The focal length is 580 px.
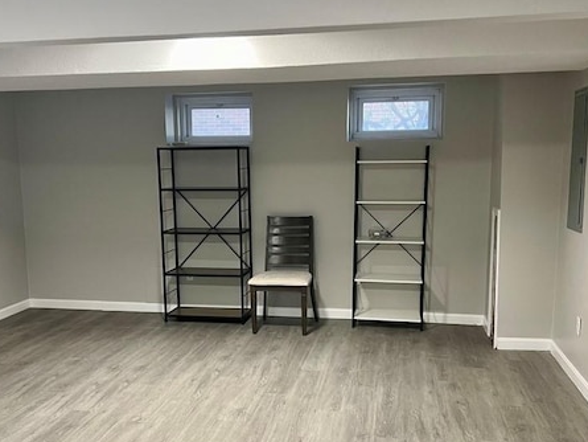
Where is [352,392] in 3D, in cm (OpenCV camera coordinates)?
(38, 113, 379)

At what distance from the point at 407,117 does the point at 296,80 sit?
1631 millimetres

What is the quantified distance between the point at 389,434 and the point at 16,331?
364 cm

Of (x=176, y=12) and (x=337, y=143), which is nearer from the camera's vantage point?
(x=176, y=12)

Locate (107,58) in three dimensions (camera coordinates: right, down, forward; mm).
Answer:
(-1236, -1071, 3820)

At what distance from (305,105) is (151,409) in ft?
10.3

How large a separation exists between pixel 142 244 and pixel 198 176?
0.91 m

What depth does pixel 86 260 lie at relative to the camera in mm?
5892

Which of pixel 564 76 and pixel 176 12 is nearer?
pixel 176 12

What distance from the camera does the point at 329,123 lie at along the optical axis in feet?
17.8

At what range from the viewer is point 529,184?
4546 millimetres

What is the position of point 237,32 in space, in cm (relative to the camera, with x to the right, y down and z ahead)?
(-24, -80, 250)

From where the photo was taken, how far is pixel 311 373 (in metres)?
4.12

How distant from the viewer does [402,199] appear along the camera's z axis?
17.7 ft

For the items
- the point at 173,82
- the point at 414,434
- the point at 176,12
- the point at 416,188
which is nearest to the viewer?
the point at 176,12

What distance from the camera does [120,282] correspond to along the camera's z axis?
587 centimetres

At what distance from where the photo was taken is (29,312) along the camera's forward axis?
19.0 ft

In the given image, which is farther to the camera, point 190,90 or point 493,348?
point 190,90

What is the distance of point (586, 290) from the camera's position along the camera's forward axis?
3.75 metres

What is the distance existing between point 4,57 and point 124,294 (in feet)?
9.11

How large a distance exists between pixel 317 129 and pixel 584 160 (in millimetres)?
2330

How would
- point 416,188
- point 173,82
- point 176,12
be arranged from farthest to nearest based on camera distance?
point 416,188
point 173,82
point 176,12

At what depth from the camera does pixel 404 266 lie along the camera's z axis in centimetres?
545
